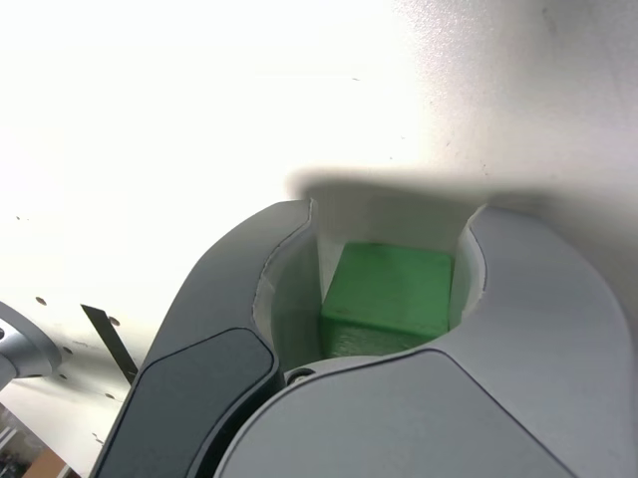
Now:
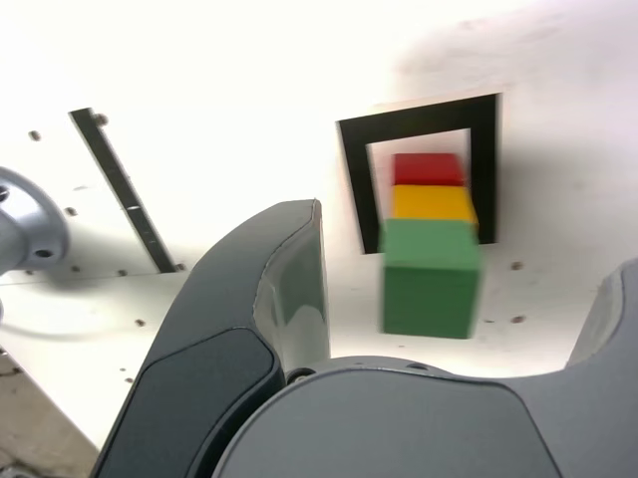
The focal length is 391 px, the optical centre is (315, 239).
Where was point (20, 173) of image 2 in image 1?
[20, 312]
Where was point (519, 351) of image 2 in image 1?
out of view
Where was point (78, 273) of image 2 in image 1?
[64, 380]
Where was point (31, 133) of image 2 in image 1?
[37, 298]
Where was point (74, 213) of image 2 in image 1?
[70, 352]
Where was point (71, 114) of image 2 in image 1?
[83, 305]
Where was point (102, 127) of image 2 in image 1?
[113, 325]
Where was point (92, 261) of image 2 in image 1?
[81, 379]
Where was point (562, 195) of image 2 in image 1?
out of view
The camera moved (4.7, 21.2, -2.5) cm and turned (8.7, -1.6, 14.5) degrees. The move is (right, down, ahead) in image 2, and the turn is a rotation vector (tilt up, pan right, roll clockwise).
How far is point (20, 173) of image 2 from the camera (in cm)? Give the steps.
Same point in image 1: (20, 312)
Lens distortion: small
Without the rotation = (20, 312) rotated by (-8.7, 1.6, -14.5) degrees = (57, 447)
Disparity in y = 447 - 173 = 274 px
Pixels from centre = 447 - 239 = 208 px
Depth = (focal length * move down - pixels from centre * move ahead) / disparity = (391 * 21.2 - 208 * (-2.5)) / 274 = (8289.2 - (-520)) / 274 = 8809.2 / 274 = 32.2 cm
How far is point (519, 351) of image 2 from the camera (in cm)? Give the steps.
Same point in image 1: out of view, so can't triangulate
Depth ~ 33.4 cm
